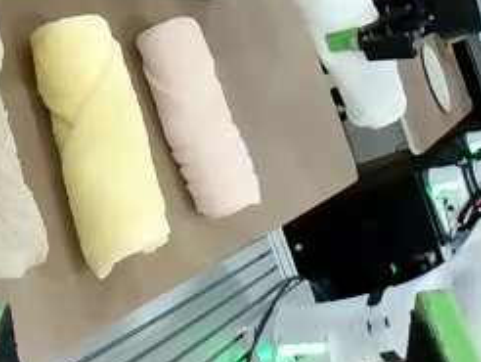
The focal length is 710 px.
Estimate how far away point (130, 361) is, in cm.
80.4
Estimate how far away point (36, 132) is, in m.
0.60
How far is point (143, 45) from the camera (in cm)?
74.9
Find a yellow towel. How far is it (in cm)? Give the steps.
Location: (81, 71)
Endpoints: (67, 18), (131, 252)
Span in the image = √((131 − 67)² + (252 − 18)²) = 243 px
True span ≈ 20.4 cm
Depth = focal length × true span / span in the image = 710 × 20.4 / 243 = 59.6 cm
